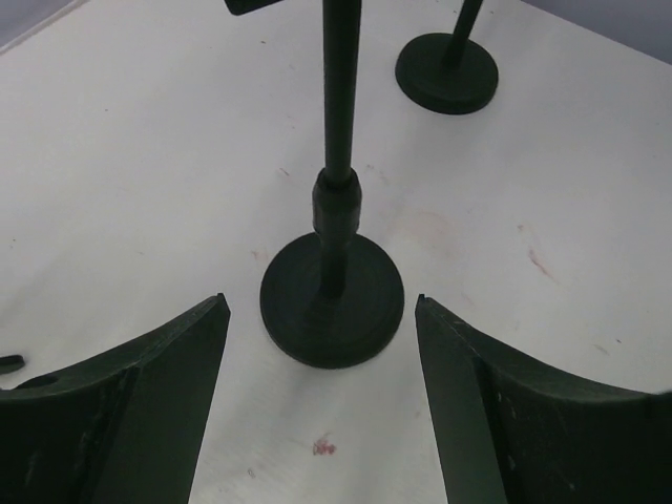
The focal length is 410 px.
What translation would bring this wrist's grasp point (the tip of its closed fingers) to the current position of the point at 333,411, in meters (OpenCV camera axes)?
(0.003, 0.089, 0.137)

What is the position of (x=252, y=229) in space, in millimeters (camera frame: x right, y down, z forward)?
(-72, -23, 344)

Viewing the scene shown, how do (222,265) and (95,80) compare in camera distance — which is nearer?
(222,265)

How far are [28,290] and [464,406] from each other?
339mm

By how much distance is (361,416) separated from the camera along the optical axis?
0.286 m

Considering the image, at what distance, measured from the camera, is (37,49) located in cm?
41.8

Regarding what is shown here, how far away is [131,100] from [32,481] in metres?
0.415

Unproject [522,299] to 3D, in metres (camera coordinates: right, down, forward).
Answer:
(0.150, 0.035, 0.334)

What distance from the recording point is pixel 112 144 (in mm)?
372

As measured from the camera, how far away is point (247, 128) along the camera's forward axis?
39.1 centimetres

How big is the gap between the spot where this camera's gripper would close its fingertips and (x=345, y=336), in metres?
0.155

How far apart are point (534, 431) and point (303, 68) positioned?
1.440 ft

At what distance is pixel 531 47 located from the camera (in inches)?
18.73

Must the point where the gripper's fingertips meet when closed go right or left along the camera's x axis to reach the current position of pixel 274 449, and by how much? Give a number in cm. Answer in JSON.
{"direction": "left", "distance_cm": 3.6}

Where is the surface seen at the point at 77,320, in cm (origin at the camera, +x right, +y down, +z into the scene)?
(-19.3, 4.7, 30.0)

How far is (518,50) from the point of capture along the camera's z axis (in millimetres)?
472

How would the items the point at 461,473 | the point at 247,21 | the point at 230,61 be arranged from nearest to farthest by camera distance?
the point at 461,473 < the point at 230,61 < the point at 247,21

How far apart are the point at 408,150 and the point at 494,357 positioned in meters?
0.330

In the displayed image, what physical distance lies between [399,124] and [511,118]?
12.1 cm

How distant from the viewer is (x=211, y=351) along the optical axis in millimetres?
133

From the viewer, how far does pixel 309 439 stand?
277 mm

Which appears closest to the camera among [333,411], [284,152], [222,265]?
[333,411]

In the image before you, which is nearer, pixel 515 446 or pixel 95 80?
pixel 515 446

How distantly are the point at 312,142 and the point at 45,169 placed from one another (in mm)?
236

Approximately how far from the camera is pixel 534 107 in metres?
0.433

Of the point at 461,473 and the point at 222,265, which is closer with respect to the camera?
the point at 461,473

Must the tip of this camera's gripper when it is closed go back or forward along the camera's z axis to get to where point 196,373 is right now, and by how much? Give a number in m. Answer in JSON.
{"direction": "back", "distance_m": 0.030}
